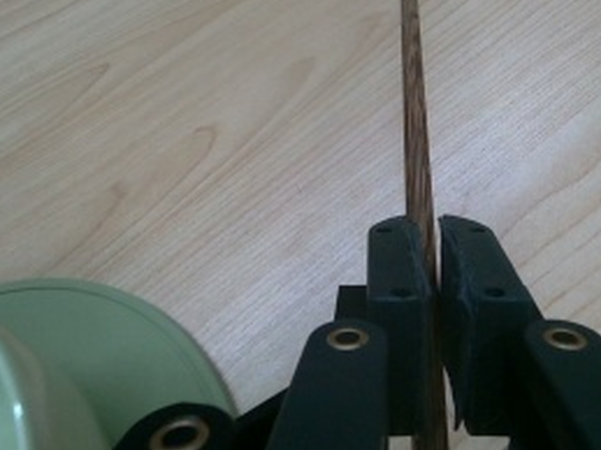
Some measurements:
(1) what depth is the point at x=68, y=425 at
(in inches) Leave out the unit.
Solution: 4.3
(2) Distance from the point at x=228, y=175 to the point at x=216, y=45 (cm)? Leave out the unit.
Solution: 6.8
